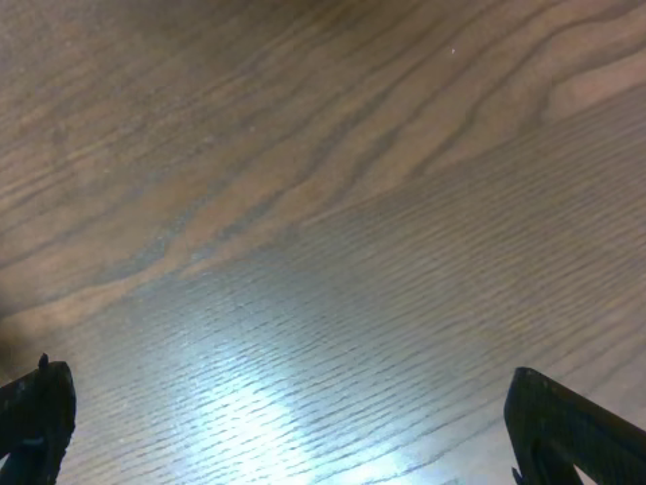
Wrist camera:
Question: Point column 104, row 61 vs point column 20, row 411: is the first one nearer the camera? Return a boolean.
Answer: False

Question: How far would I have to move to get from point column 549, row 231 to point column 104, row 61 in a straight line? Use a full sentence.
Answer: distance from point column 549, row 231 to point column 104, row 61 is roughly 10.5 inches

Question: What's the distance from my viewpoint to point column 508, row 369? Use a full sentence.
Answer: From the viewpoint of this photo, point column 508, row 369 is 10.5 inches away.

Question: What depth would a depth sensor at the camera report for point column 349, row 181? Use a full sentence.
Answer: The range from the camera to point column 349, row 181 is 9.7 inches.

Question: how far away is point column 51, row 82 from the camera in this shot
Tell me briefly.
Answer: Point column 51, row 82 sits 9.0 inches from the camera.

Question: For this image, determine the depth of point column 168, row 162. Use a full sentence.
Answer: Looking through the camera, point column 168, row 162 is about 9.4 inches away.

